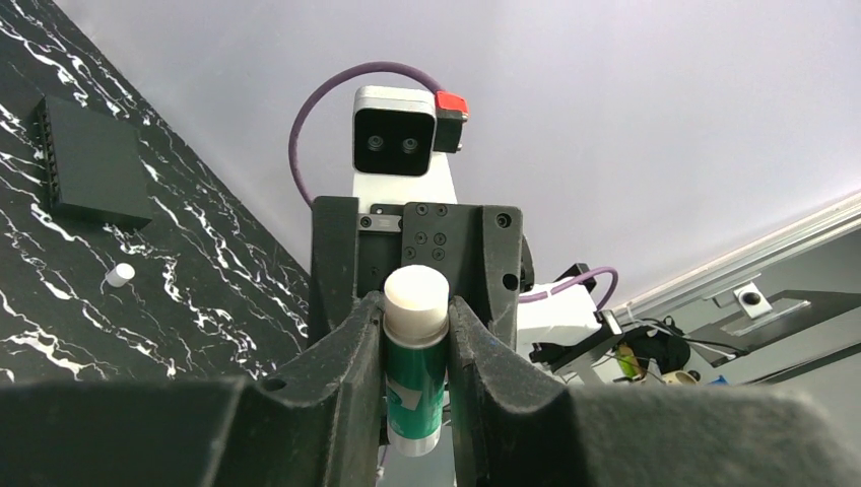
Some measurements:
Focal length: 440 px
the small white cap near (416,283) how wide Around 1.6 centimeters.
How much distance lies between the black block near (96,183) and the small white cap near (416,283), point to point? Around 56.1 centimeters.
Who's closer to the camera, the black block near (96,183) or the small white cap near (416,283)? The small white cap.
